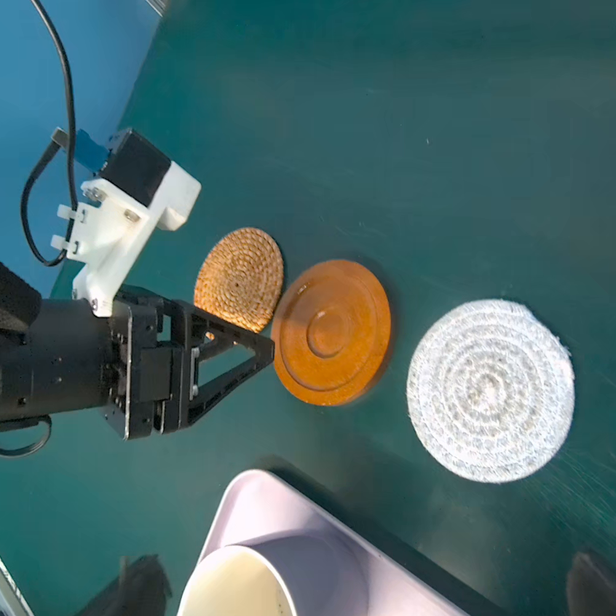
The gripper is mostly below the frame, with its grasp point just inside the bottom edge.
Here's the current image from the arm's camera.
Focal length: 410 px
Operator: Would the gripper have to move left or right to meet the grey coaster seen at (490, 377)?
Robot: right
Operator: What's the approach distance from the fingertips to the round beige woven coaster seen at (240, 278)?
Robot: about 31.2cm
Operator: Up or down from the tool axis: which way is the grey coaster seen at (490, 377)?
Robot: down
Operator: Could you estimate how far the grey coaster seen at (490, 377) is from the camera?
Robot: about 26.7cm
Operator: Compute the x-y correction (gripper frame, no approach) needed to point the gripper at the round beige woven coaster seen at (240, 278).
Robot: 10.4cm to the left, 3.8cm down
